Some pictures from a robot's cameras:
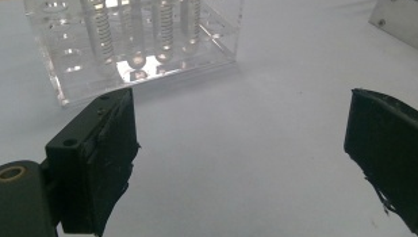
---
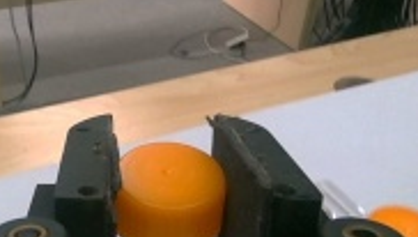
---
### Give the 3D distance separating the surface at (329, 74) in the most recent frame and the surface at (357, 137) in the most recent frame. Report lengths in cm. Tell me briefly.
Straight line: 12.8 cm.

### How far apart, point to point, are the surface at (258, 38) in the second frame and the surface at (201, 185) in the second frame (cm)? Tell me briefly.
Roughly 210.3 cm in a straight line.

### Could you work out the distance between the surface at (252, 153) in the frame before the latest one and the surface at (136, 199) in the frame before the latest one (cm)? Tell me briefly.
Estimated: 7.9 cm.

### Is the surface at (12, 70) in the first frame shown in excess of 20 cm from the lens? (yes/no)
yes

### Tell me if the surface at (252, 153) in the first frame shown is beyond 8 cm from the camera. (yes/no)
yes

